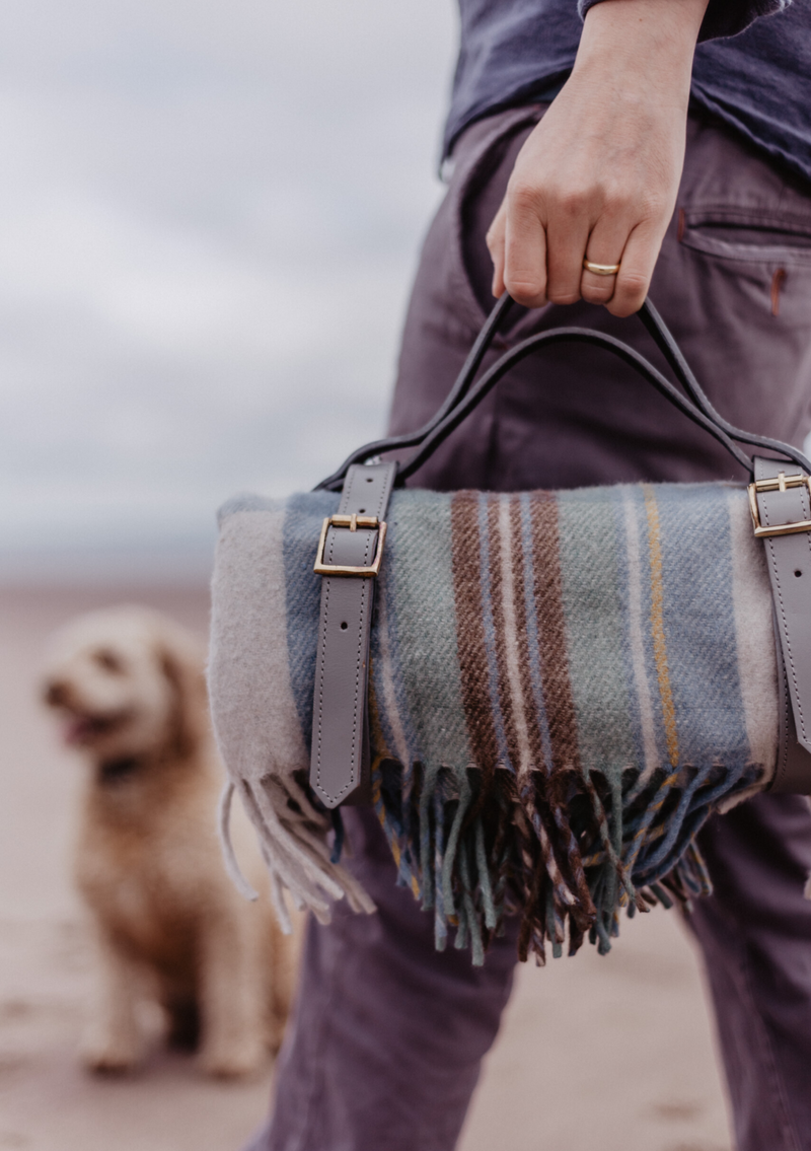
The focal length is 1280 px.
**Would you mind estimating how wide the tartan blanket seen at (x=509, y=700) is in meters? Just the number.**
0.292

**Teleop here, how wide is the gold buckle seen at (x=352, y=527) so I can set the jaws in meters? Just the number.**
0.039

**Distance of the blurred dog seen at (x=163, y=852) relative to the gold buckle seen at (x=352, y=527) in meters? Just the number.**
0.772

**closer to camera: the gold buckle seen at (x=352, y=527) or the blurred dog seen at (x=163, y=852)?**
gold buckle

